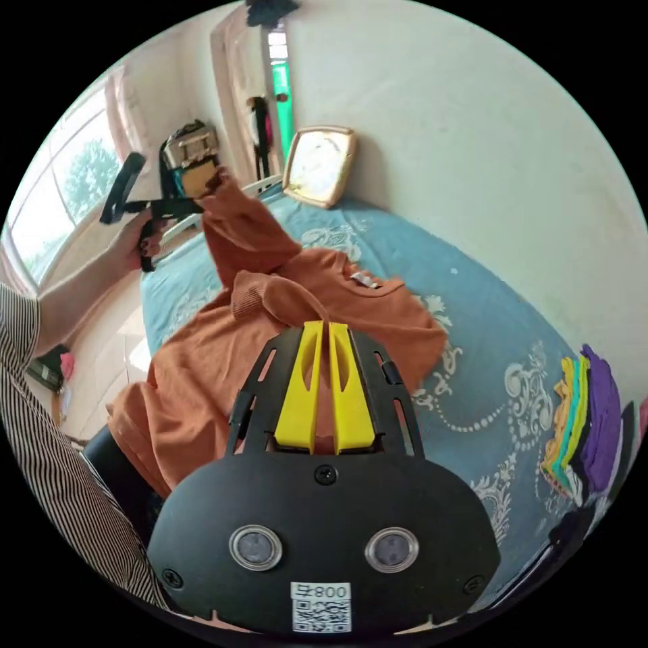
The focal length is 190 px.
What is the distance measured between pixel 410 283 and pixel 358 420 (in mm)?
498

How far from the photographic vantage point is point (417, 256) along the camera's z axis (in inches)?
21.12

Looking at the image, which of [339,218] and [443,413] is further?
[339,218]

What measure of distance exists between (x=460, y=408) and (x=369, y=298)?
1.082 feet

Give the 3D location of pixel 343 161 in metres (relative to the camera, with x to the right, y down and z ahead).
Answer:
(0.063, -0.649, 0.566)

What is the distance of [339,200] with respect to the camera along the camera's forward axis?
2.441ft

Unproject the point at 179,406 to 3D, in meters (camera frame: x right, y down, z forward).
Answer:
(-0.342, 0.181, 0.336)

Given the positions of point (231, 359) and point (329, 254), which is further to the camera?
point (329, 254)

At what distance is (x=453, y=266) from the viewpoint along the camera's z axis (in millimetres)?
508

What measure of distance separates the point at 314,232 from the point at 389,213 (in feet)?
1.086

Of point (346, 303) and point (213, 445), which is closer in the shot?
point (213, 445)

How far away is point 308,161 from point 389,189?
40.8 cm

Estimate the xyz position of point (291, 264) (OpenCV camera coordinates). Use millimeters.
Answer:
(-104, -183, 523)

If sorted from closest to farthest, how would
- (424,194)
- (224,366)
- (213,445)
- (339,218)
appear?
(213,445) → (224,366) → (424,194) → (339,218)

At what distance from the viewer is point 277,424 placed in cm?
6.3

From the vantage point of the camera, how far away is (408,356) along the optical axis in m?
0.373

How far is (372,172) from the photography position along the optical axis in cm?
59.3

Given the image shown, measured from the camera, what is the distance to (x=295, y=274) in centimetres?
51.5

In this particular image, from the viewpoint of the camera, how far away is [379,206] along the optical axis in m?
0.694

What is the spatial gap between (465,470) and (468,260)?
62.1cm

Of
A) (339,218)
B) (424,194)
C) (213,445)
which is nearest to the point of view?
(213,445)

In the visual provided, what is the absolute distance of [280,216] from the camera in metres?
0.718

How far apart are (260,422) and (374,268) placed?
528 mm
